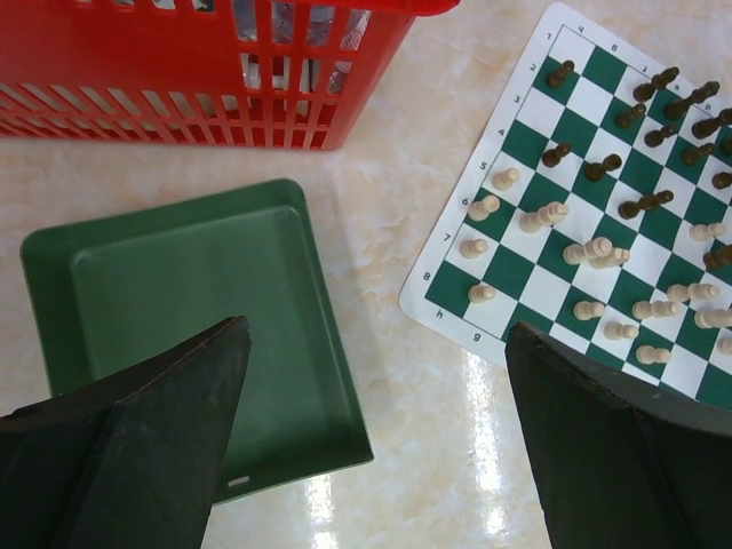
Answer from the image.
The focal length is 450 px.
- Relative to the dark pawn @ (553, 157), is a leftward gripper move in the camera view a move toward or away from it?
- Away from.
- During a right-to-left gripper sweep in the camera's view, is the dark pawn reached before or after the gripper's present spot?
- Before.
